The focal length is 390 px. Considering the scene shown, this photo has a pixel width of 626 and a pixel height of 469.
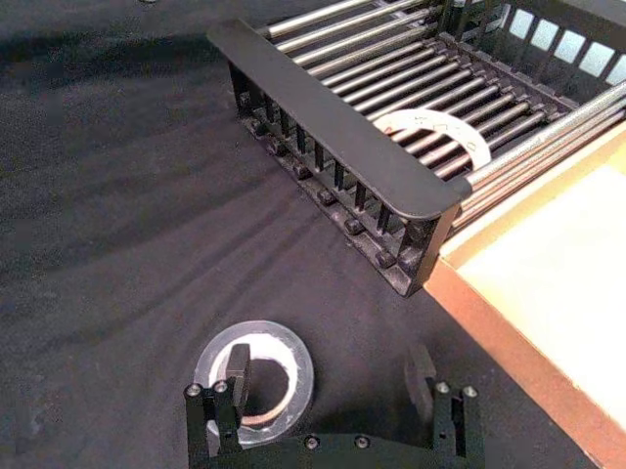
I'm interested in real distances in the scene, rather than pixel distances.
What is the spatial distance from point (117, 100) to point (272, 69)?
21.5 centimetres

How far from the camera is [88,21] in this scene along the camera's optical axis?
473mm

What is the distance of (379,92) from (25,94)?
0.349 metres

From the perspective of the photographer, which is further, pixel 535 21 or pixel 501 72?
pixel 501 72

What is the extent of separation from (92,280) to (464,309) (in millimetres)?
233

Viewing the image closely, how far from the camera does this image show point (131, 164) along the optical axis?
12.43 inches

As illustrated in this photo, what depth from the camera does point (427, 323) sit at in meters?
0.227

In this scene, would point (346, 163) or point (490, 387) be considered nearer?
point (346, 163)

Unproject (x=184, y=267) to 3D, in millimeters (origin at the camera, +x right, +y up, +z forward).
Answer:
(-87, -18, 255)

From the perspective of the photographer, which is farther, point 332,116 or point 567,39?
point 567,39

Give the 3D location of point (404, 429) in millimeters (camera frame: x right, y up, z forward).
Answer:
(45, -96, 194)

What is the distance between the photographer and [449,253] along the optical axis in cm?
21.0

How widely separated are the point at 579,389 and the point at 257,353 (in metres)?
0.154

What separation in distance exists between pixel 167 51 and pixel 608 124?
0.420 meters

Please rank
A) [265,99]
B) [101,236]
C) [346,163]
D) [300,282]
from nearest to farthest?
[346,163] < [300,282] < [101,236] < [265,99]

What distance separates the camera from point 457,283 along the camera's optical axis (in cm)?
21.0

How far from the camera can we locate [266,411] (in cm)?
19.9

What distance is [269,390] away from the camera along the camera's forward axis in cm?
20.5

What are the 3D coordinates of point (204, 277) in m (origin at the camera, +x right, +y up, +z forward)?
(-0.072, -0.024, 0.250)

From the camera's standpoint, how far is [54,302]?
24.2 cm

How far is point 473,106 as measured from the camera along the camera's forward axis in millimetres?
340

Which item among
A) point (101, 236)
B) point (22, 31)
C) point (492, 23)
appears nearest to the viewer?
point (101, 236)

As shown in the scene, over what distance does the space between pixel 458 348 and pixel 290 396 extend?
0.100 metres
